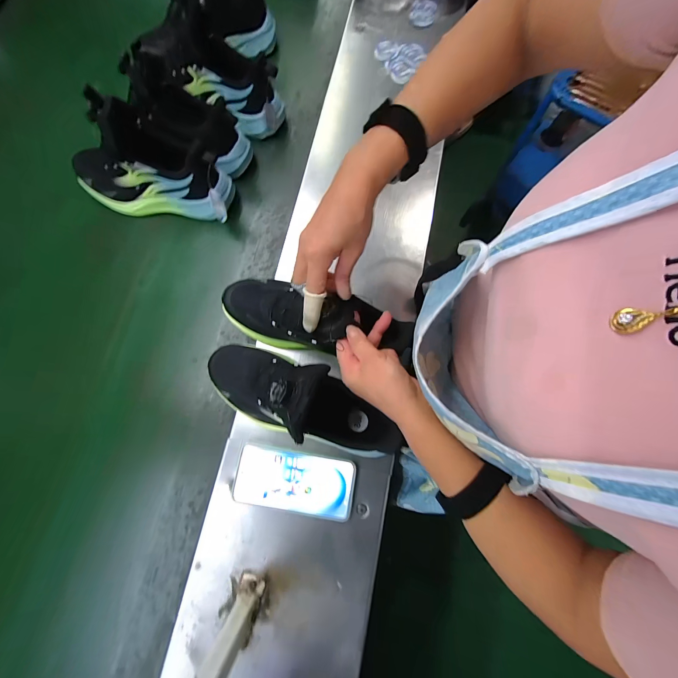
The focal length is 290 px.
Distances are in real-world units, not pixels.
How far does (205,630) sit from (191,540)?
0.332ft

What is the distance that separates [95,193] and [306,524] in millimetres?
634

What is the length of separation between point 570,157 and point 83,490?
2.878 ft

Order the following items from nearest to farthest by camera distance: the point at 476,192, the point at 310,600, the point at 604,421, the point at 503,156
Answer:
1. the point at 604,421
2. the point at 310,600
3. the point at 503,156
4. the point at 476,192

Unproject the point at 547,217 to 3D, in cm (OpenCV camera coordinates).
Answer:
(12.4, -7.2, 17.5)

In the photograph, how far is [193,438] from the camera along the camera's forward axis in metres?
0.744

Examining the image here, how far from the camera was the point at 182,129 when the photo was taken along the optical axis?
0.462 metres

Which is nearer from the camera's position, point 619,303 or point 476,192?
point 619,303

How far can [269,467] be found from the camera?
1.320ft

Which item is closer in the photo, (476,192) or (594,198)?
(594,198)

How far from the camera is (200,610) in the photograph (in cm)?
37.2

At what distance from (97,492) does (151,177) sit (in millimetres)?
604

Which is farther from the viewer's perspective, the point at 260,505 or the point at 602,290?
the point at 260,505

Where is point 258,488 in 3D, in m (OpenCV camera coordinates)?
(-0.109, 0.203, 0.397)

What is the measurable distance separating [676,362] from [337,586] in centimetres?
42.4

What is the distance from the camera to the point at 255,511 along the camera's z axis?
393 millimetres

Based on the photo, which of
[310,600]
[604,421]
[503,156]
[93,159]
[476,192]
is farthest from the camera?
[476,192]

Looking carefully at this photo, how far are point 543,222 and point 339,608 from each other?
0.476 m

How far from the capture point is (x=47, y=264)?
0.654m

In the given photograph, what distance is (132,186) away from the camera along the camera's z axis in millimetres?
474

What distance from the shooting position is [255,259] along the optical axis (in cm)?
50.6

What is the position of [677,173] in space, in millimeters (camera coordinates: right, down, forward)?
(151, -74, 131)

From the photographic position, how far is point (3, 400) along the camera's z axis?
23.68 inches
